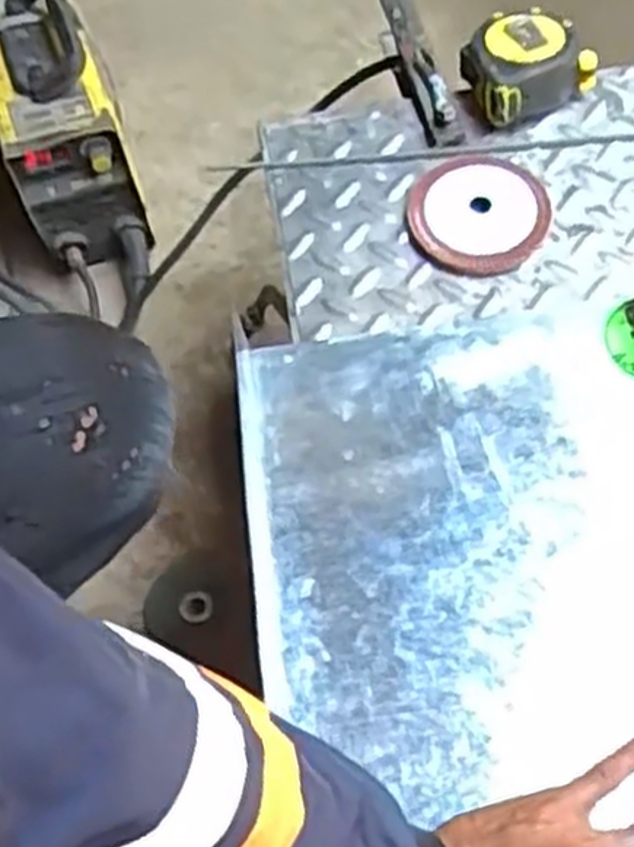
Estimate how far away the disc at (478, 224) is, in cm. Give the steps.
Opposite edges: (404, 216), (552, 216)
Physical span ≈ 9.8 cm
Span in pixels = 552 - 404 = 148 px
Focal length ≈ 1040 px
Distance = focal length * physical span / span in pixels = 1040 * 9.8 / 148 = 68.9 cm
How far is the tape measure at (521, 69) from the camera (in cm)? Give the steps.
Opposite edges: (459, 68), (598, 68)
Physical span ≈ 10.0 cm
Span in pixels = 598 - 459 = 139 px
Distance = focal length * physical span / span in pixels = 1040 * 10.0 / 139 = 74.8 cm
